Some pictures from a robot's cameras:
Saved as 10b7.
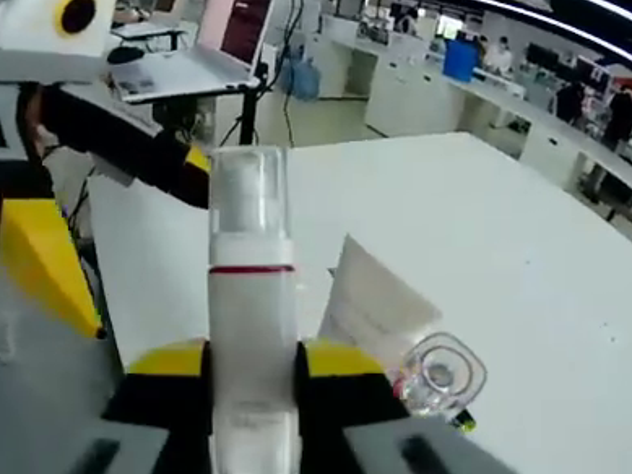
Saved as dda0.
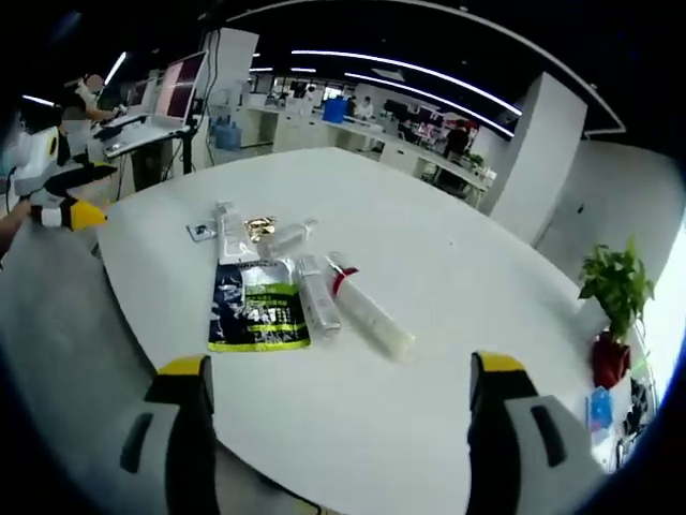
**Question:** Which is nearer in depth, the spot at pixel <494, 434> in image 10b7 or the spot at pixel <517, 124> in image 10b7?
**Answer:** The spot at pixel <494, 434> in image 10b7.

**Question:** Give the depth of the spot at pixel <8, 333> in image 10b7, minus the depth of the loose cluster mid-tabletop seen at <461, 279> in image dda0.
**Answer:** -200 millimeters.

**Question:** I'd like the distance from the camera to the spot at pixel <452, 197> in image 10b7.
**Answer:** 651 millimeters.

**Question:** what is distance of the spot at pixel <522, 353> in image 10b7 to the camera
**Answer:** 355 millimeters.

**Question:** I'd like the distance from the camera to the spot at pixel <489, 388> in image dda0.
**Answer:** 63 millimeters.

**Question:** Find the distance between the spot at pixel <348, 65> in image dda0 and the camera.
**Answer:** 4170 millimeters.

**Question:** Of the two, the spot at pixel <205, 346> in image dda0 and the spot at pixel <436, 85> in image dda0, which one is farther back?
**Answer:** The spot at pixel <436, 85> in image dda0.

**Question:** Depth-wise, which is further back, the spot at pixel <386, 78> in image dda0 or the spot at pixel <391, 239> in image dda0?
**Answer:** The spot at pixel <386, 78> in image dda0.

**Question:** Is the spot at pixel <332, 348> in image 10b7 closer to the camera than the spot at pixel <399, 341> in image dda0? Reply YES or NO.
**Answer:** YES.

